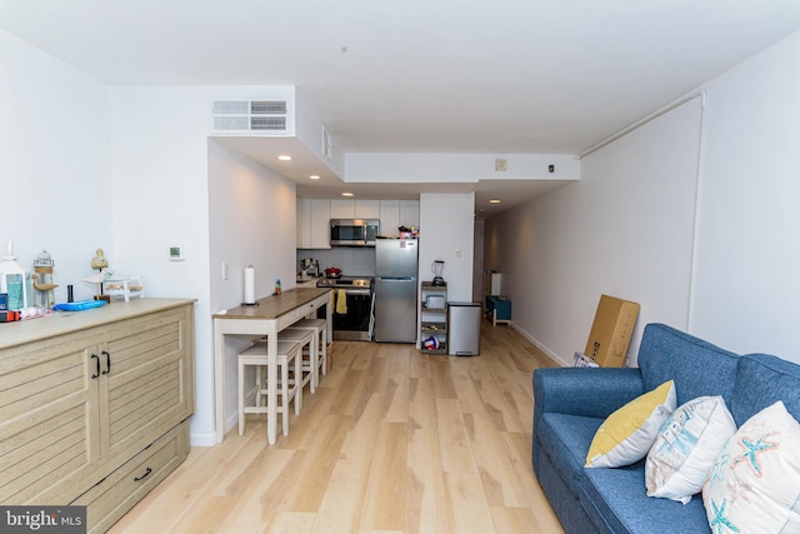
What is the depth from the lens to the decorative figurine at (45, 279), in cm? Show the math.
Opposite edges: (41, 251), (49, 309)
Actual size across the view ≈ 31.1 cm
Size in the image = √((49 − 41)² + (309 − 251)²) = 59 px
Focal length ≈ 350 px
Distance = focal length × actual size / size in the image = 350 × 31.1 / 59 = 184.5 cm
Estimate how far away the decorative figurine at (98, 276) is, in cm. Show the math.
Opposite edges: (97, 248), (96, 299)
Actual size across the view ≈ 31.9 cm
Size in the image = √((97 − 96)² + (299 − 248)²) = 51 px
Distance = focal length × actual size / size in the image = 350 × 31.9 / 51 = 218.9 cm
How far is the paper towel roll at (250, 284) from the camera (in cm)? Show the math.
Opposite edges: (249, 264), (249, 304)
Actual size across the view ≈ 32.3 cm
Size in the image = 304 − 264 = 40 px
Distance = focal length × actual size / size in the image = 350 × 32.3 / 40 = 282.6 cm
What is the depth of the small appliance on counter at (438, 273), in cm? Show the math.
Opposite edges: (438, 259), (439, 287)
Actual size across the view ≈ 38.1 cm
Size in the image = √((439 − 438)² + (287 − 259)²) = 28 px
Distance = focal length × actual size / size in the image = 350 × 38.1 / 28 = 476.2 cm
